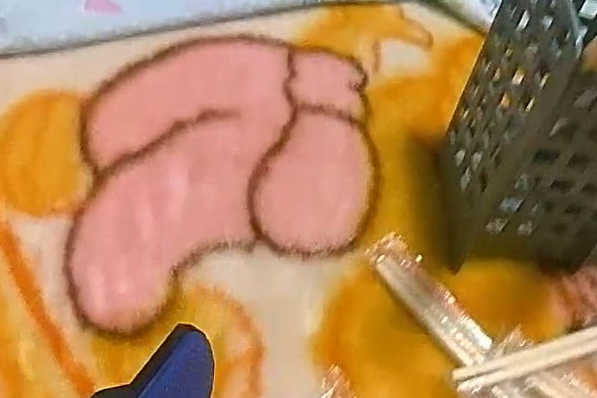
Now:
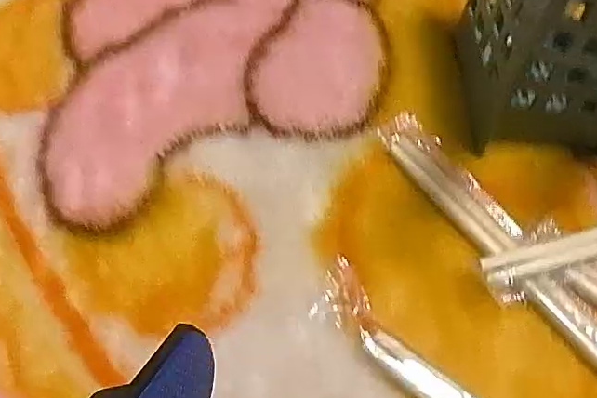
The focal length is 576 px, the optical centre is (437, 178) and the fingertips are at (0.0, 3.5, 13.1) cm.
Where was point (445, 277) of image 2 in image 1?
[422, 383]
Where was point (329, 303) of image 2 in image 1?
out of view
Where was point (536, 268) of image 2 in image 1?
[501, 377]
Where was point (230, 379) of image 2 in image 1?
out of view
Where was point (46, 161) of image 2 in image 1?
[71, 266]
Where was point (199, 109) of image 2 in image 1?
[208, 225]
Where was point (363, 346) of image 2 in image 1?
out of view
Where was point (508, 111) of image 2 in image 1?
[482, 236]
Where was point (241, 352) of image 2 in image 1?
out of view
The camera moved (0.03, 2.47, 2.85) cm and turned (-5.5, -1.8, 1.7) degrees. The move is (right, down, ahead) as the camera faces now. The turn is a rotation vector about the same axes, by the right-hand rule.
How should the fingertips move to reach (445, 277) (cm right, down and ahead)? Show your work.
Match in image 1: (422, 383)
Lens distortion: too large to triangulate
Estimated depth: about 18.1 cm
Right of the camera = (x - centre x) * depth / focal length = (445 - 437) * 18.1 / 576 = 0.3 cm
Down from the camera = (y - centre y) * depth / focal length = (277 - 178) * 18.1 / 576 = 3.1 cm
From the fingertips = (right, down, depth) - fingertips = (0.3, 3.1, 18.1) - (0.0, 3.5, 13.1) = (0.3, -0.4, 5.0) cm
Would the fingertips close on that exact spot? no
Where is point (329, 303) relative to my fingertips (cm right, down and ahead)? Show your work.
Match in image 1: out of view, so can't triangulate
Estimated depth: about 16.5 cm
Right of the camera: about -3.2 cm
Down from the camera: about 3.7 cm
From the fingertips = (right, down, depth) - fingertips = (-3.2, 3.7, 16.5) - (0.0, 3.5, 13.1) = (-3.2, 0.2, 3.4) cm
Would the fingertips close on that exact spot? no
